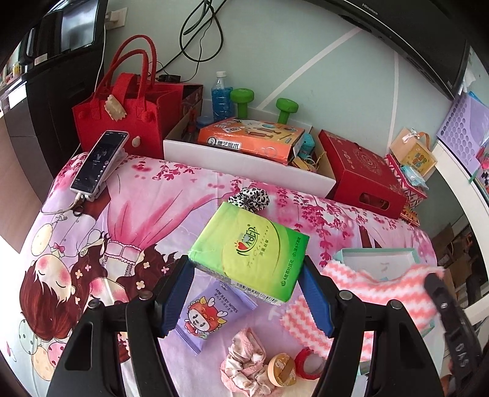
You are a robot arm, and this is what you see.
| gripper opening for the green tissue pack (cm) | 6 |
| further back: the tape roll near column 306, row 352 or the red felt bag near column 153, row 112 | red felt bag |
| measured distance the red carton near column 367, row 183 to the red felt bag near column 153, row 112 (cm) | 59 |
